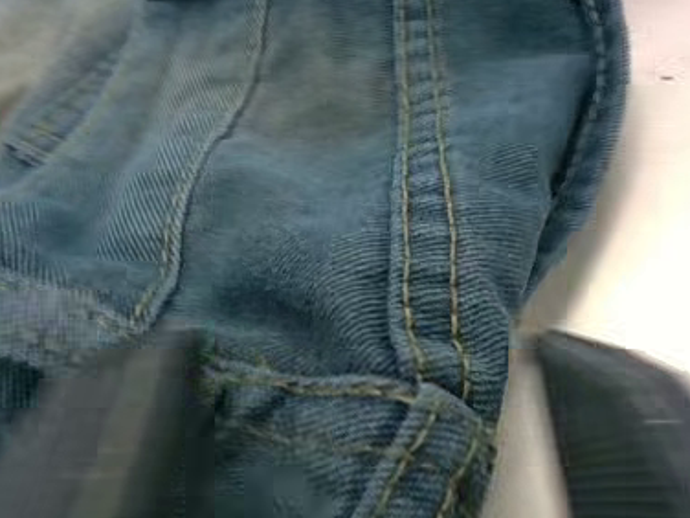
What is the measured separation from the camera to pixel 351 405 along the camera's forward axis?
9.4 cm

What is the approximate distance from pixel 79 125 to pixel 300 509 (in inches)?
4.67

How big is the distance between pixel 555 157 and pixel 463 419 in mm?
62

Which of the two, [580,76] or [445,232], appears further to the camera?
[580,76]

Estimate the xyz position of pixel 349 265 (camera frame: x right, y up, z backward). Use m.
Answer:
(0.000, -0.001, -0.111)

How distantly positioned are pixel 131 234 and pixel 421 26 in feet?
0.255

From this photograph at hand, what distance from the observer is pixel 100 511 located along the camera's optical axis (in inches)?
2.25

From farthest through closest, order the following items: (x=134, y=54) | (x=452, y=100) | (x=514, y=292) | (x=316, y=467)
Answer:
(x=134, y=54)
(x=452, y=100)
(x=514, y=292)
(x=316, y=467)

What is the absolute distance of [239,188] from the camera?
0.446ft

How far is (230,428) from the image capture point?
99 mm

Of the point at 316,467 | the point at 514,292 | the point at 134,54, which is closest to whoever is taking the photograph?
the point at 316,467

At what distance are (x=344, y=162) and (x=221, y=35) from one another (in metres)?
0.069

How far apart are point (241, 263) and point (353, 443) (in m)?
0.040

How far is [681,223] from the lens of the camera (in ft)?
0.493

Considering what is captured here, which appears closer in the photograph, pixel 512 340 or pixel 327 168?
pixel 512 340

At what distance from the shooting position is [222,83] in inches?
6.71

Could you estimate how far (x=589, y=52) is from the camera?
150 mm

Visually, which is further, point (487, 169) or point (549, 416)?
point (487, 169)

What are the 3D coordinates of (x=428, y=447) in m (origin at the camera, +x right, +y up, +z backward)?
(0.010, -0.023, -0.088)

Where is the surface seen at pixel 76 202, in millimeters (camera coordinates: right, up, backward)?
(-52, 11, -138)

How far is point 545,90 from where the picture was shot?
14.2cm

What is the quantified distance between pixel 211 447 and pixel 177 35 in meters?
0.129

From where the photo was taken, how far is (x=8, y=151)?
0.210 metres
